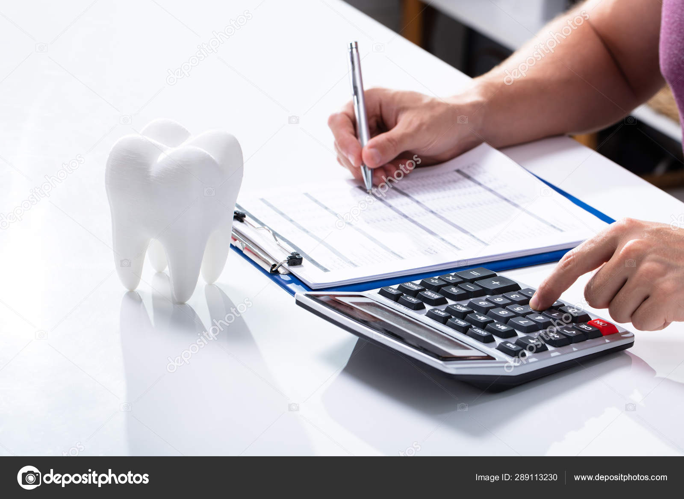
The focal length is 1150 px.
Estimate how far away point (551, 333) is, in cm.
69.5
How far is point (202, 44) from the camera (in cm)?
125.5
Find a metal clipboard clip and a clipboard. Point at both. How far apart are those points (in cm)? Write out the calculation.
Metal clipboard clip: pixel (259, 250), depth ≈ 81.5 cm
Clipboard: pixel (293, 256), depth ≈ 79.4 cm
Offset in the image plane ≈ 2.5 cm
Depth offset = 81.5 - 79.4 = 2.1 cm
Straight-line distance = sqrt(offset in the image plane^2 + depth offset^2) = sqrt(2.5^2 + 2.1^2) = 3.3 cm
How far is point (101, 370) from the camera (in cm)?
67.8
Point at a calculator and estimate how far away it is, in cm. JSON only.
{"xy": [473, 327], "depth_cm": 69.2}
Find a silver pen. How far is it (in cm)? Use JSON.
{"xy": [360, 107], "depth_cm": 96.3}
